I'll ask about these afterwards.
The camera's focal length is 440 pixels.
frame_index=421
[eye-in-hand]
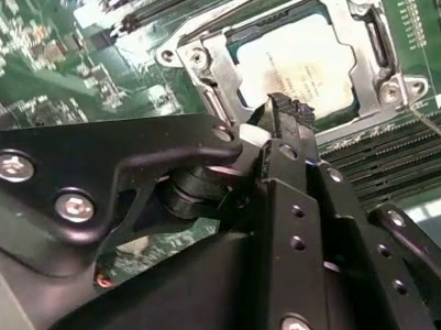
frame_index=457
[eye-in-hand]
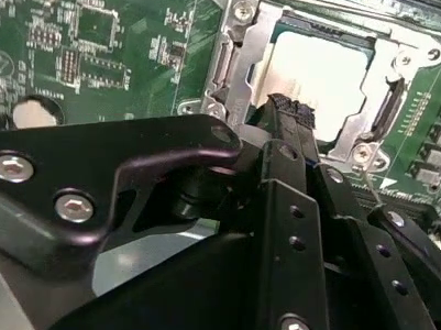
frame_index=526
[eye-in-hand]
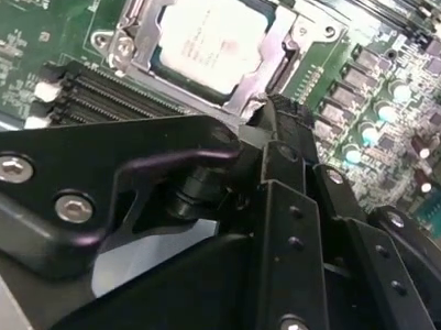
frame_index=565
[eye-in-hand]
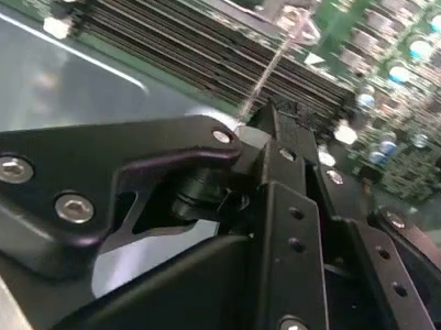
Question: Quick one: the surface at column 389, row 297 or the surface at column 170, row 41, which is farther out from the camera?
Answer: the surface at column 170, row 41

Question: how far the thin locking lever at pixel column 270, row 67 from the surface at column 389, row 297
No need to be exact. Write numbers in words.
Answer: fifteen centimetres

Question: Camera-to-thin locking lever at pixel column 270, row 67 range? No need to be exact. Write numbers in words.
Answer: twenty-one centimetres

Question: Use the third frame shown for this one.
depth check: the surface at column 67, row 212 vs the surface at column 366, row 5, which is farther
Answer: the surface at column 366, row 5

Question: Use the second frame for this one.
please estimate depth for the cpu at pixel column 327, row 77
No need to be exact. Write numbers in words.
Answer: eighteen centimetres

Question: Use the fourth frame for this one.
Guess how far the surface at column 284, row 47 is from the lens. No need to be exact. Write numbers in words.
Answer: twenty-one centimetres

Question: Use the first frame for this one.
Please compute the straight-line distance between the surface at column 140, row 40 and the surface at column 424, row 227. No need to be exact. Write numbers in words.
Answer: sixteen centimetres

